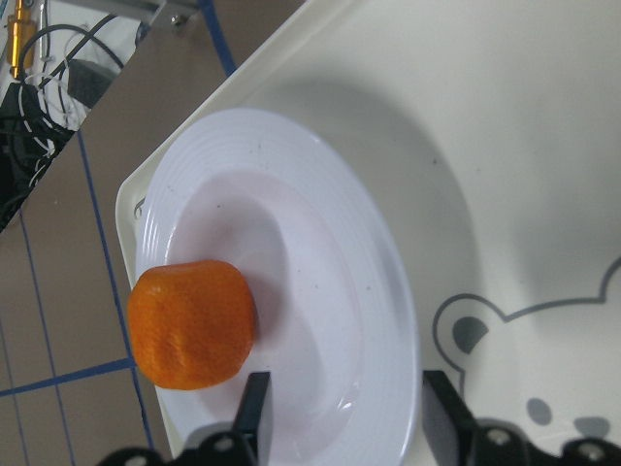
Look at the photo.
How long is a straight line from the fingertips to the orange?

Approximately 10.4 centimeters.

